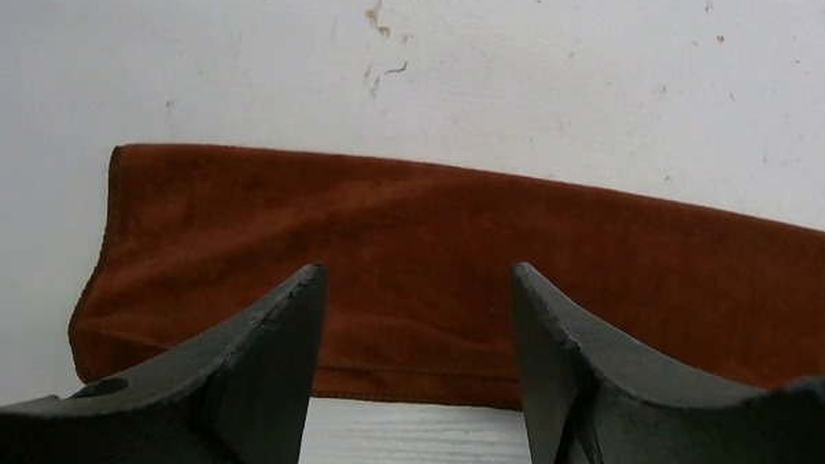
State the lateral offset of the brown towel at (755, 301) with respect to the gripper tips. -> right by 22.7 cm
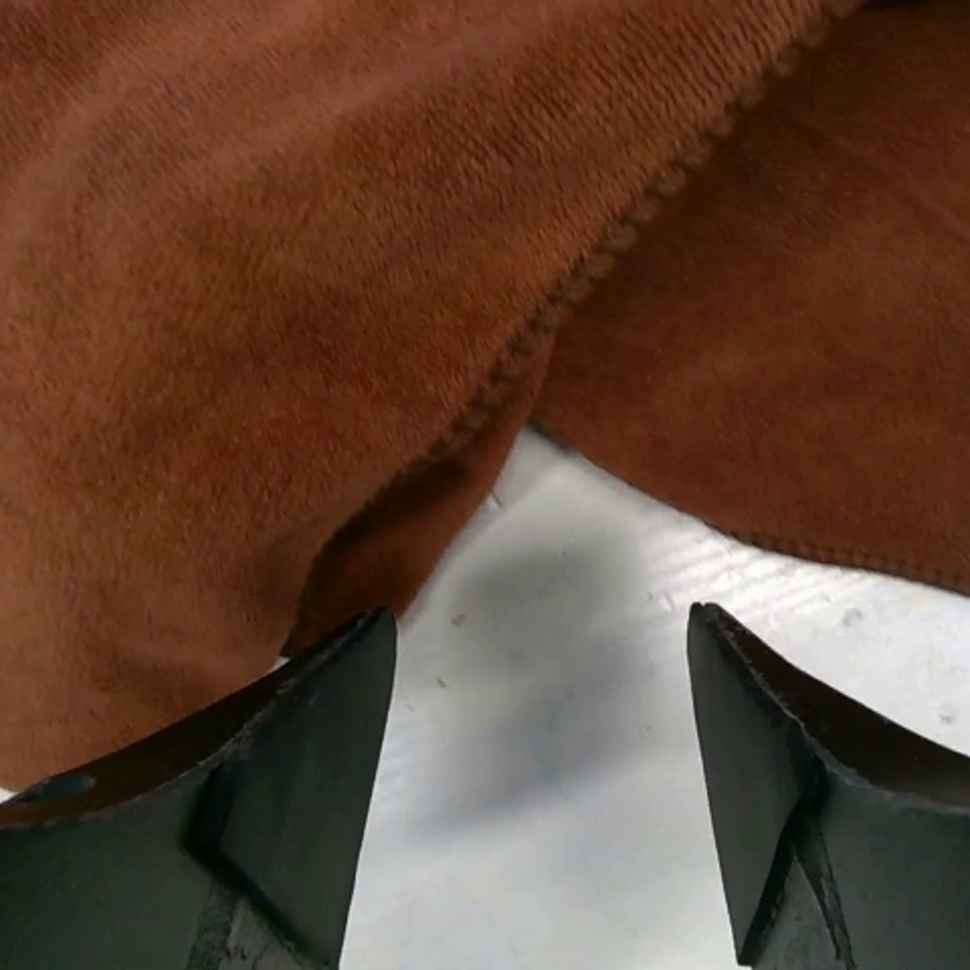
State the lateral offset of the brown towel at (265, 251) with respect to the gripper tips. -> left by 3.3 cm
